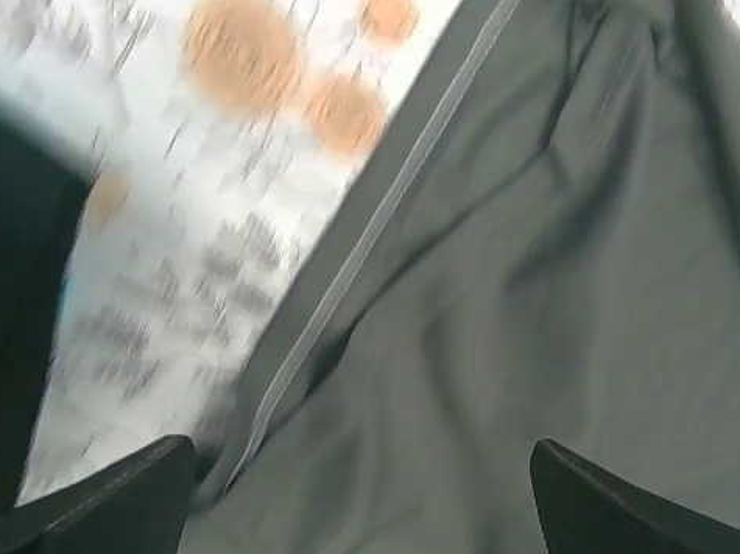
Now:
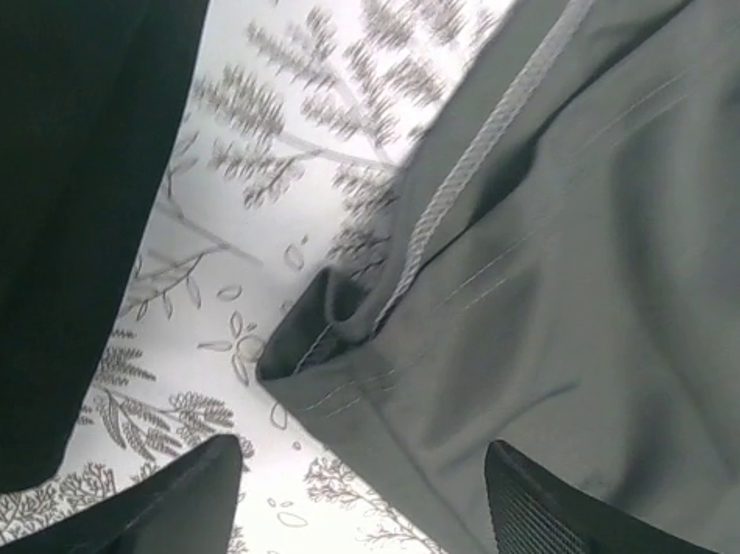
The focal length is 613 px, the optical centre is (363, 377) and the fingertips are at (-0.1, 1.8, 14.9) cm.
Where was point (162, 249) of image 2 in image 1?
[63, 435]
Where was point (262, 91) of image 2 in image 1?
[131, 317]
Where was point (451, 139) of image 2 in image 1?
[282, 336]
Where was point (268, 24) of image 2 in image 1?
[132, 272]
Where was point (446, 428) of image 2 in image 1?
out of view
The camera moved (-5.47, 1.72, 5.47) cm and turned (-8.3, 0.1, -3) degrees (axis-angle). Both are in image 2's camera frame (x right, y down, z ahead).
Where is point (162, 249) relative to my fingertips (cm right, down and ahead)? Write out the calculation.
In image 1: (63, 435)
Lens distortion: small
With the camera's turn undone = (63, 435) rotated by (8.3, -0.1, 3) degrees = (62, 330)
Parallax in x = 62 − 162 = -100 px
Pixels from centre = 62 − 363 = -301 px
Depth = (focal length × move right − pixels from centre × move ahead) ÷ parallax = (613 × (-5.47) − (-301) × 5.47) ÷ (-100) = (-3353.11 − (-1646.47)) ÷ (-100) = -1706.64 ÷ (-100) = 17.1 cm
Right of the camera = (x − centre x) × depth ÷ focal length = (162 − 363) × 17.1 ÷ 613 = -5.6 cm
Down from the camera = (y − centre y) × depth ÷ focal length = (249 − 377) × 17.1 ÷ 613 = -3.6 cm
From the fingertips = (right, down, depth) − fingertips = (-5.6, -3.6, 17.1) − (-0.1, 1.8, 14.9) = (-5.5, -5.4, 2.2) cm
Would closing now pinch that exact spot? no
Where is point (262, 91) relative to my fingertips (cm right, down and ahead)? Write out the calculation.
In image 1: (131, 317)
Lens distortion: small
With the camera's turn undone = (131, 317) rotated by (8.3, -0.1, 3) degrees = (129, 213)
Parallax in x = 129 − 262 = -133 px
Pixels from centre = 129 − 363 = -234 px
Depth = (focal length × move right − pixels from centre × move ahead) ÷ parallax = (613 × (-5.47) − (-234) × 5.47) ÷ (-133) = (-3353.11 − (-1279.98)) ÷ (-133) = -2073.13 ÷ (-133) = 15.6 cm
Right of the camera = (x − centre x) × depth ÷ focal length = (262 − 363) × 15.6 ÷ 613 = -2.6 cm
Down from the camera = (y − centre y) × depth ÷ focal length = (91 − 377) × 15.6 ÷ 613 = -7.3 cm
From the fingertips = (right, down, depth) − fingertips = (-2.6, -7.3, 15.6) − (-0.1, 1.8, 14.9) = (-2.5, -9.1, 0.7) cm
Would closing now pinch that exact spot? no
